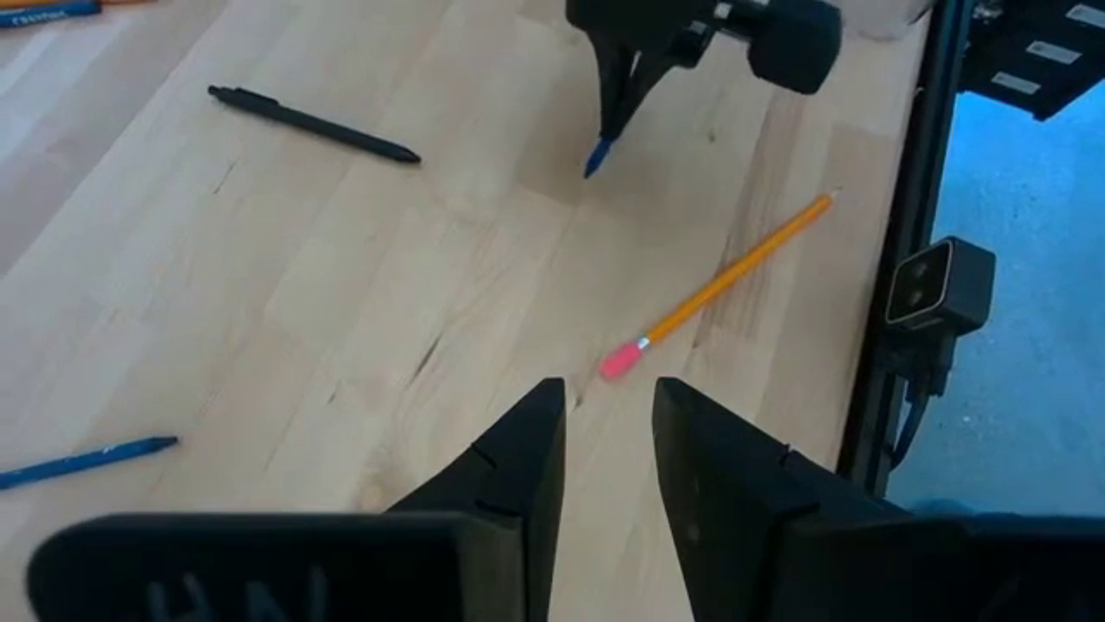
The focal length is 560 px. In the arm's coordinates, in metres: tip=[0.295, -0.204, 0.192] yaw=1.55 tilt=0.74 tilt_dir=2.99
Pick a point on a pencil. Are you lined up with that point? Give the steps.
Pencil: at (627, 355)
Spot straight below the gripper: (534, 495)
Error right in the picture ~ 0.051 m
Error up in the picture ~ 0.075 m
Picture right, in the arm's axes = (cos(yaw), sin(yaw)) = (cos(1.55), sin(1.55)) = (0.021, 1.000)
Picture up, in the arm's axes = (-sin(yaw), cos(yaw)) = (-1.000, 0.021)
Move = error right * picture right + error up * picture up = 0.051 * (0.021, 1.000) + 0.075 * (-1.000, 0.021) = (-0.074, 0.053) m
New position = tip + move = (0.295, -0.204) + (-0.074, 0.053) = (0.221, -0.151) m
Distance to move = sqrt((-0.074)**2 + 0.053**2) = 0.091 m
Lined up (within 0.02 m)? 0.091 >= 0.02, so no
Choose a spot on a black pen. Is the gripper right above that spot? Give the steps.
Black pen: at (239, 97)
Spot straight below the gripper: (534, 495)
Error right in the picture ~ -0.194 m
Error up in the picture ~ 0.242 m
Picture right, in the arm's axes = (cos(yaw), sin(yaw)) = (cos(1.55), sin(1.55)) = (0.021, 1.000)
Picture up, in the arm's axes = (-sin(yaw), cos(yaw)) = (-1.000, 0.021)
Move = error right * picture right + error up * picture up = -0.194 * (0.021, 1.000) + 0.242 * (-1.000, 0.021) = (-0.246, -0.189) m
New position = tip + move = (0.295, -0.204) + (-0.246, -0.189) = (0.049, -0.393) m
Distance to move = sqrt((-0.246)**2 + (-0.189)**2) = 0.310 m
Lined up (within 0.02 m)? 0.310 >= 0.02, so no
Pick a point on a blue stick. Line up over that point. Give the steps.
Blue stick: at (132, 450)
Spot straight below the gripper: (534, 495)
Error right in the picture ~ -0.205 m
Error up in the picture ~ 0.021 m
Picture right, in the arm's axes = (cos(yaw), sin(yaw)) = (cos(1.55), sin(1.55)) = (0.021, 1.000)
Picture up, in the arm's axes = (-sin(yaw), cos(yaw)) = (-1.000, 0.021)
Move = error right * picture right + error up * picture up = -0.205 * (0.021, 1.000) + 0.021 * (-1.000, 0.021) = (-0.025, -0.205) m
New position = tip + move = (0.295, -0.204) + (-0.025, -0.205) = (0.270, -0.409) m
Distance to move = sqrt((-0.025)**2 + (-0.205)**2) = 0.207 m
Already lined up (within 0.02 m)? 0.207 >= 0.02, so no
